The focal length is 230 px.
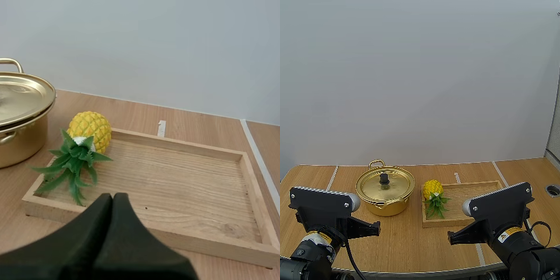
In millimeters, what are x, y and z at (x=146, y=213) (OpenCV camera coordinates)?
(7, 82, 250)

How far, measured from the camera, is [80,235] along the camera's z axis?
68mm

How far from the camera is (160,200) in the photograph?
0.267 metres

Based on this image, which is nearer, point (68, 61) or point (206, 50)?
point (206, 50)

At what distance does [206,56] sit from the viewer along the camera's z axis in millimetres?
413

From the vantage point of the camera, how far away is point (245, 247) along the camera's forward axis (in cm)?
21.3

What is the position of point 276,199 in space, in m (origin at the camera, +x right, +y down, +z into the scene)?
(0.182, 0.080, 0.297)

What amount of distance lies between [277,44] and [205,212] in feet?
1.045

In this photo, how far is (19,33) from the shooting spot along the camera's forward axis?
441mm

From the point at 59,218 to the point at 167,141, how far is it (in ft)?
0.600

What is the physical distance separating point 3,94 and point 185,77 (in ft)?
1.020

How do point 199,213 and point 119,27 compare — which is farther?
point 119,27

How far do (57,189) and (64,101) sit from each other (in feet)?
0.795

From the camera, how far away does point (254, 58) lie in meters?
0.402

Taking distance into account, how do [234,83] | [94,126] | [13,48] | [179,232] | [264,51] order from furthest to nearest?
[13,48] → [234,83] → [264,51] → [94,126] → [179,232]

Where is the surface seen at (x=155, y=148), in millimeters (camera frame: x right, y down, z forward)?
(23, 13, 345)

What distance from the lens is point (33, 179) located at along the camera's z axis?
0.282m

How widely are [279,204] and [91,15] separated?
1.384 ft

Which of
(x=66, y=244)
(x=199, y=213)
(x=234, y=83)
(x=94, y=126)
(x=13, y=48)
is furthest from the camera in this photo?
(x=13, y=48)

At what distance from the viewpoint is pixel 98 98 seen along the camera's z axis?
19.08 inches

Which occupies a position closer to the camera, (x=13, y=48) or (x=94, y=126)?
(x=94, y=126)

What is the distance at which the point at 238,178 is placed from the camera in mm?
312

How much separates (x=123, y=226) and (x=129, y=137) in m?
0.272
